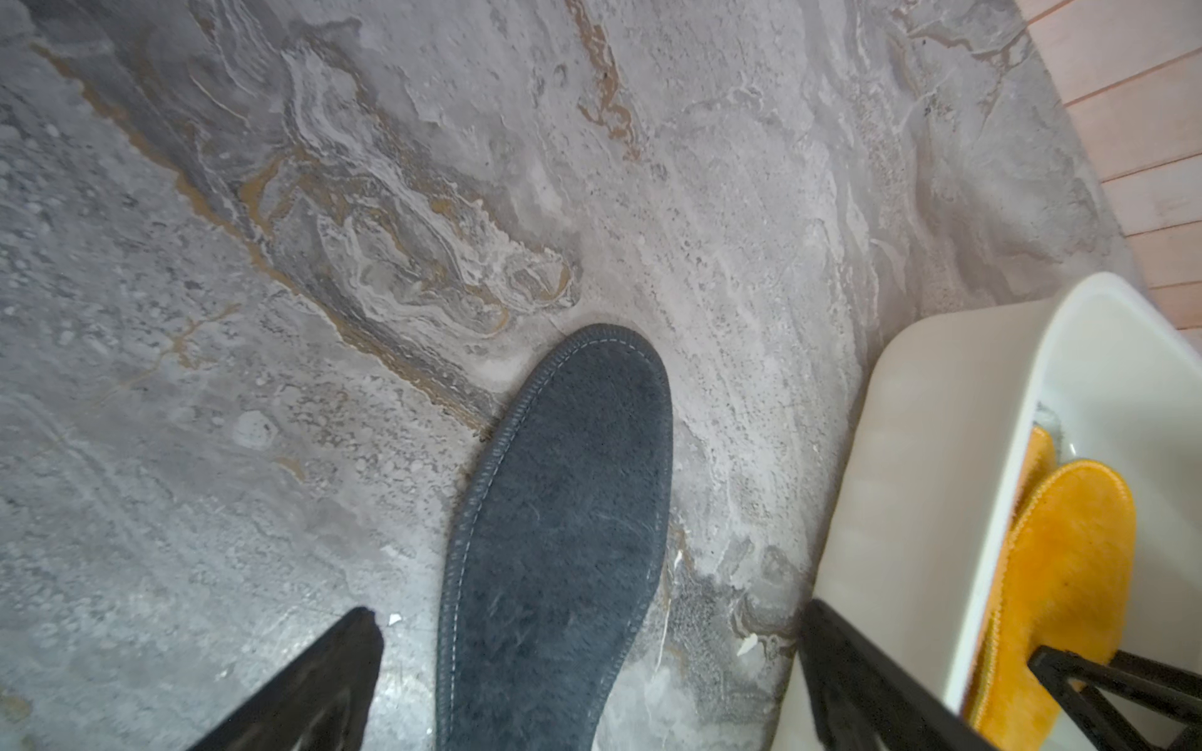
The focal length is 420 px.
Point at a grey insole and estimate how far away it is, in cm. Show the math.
Position in the image: (559, 519)
Opposite edges: (451, 528), (665, 556)
Apparent size = √((665 − 451)² + (556 − 528)²) = 216 px
Actual size ≈ 8.4 cm
Distance from the camera = focal length × actual size ÷ apparent size = 420 × 8.4 ÷ 216 = 16.3 cm
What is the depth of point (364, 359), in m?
0.130
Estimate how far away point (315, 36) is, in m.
0.119
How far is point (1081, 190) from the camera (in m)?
0.282
